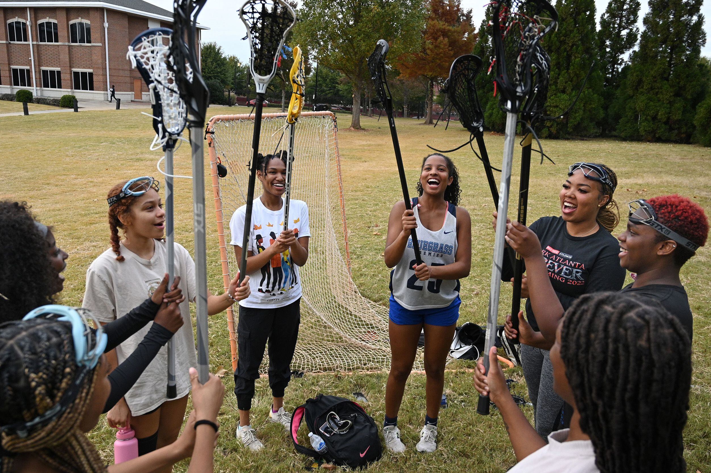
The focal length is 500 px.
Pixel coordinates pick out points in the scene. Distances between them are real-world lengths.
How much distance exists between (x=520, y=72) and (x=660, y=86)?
2421cm

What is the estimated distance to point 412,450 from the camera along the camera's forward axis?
370cm

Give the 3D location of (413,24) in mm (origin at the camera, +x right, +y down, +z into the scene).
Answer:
(2951, -10880, 26051)

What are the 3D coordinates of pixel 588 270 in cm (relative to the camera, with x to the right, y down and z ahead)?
(136, 20, 298)

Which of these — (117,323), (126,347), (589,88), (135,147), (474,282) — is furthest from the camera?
(589,88)

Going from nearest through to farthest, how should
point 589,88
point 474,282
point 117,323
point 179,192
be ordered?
point 117,323 → point 474,282 → point 179,192 → point 589,88

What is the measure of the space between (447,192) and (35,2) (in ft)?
144

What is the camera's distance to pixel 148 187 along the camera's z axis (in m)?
2.69

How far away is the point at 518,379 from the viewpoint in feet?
15.5

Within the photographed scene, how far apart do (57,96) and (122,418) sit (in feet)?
137

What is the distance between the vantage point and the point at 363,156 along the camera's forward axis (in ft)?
62.9

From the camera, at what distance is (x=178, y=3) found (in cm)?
173

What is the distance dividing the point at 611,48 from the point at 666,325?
26.8 m

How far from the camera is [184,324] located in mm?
2819

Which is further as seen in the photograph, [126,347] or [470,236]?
[470,236]

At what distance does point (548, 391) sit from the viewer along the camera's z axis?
2968 mm

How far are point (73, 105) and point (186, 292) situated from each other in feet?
104

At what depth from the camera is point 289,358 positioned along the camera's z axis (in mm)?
3837

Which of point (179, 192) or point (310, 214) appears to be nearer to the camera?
point (310, 214)

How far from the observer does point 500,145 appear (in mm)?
21641

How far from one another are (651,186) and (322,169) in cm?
849

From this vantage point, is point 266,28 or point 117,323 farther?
point 266,28

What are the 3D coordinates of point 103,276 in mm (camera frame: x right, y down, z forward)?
(-1292, 205, 2512)
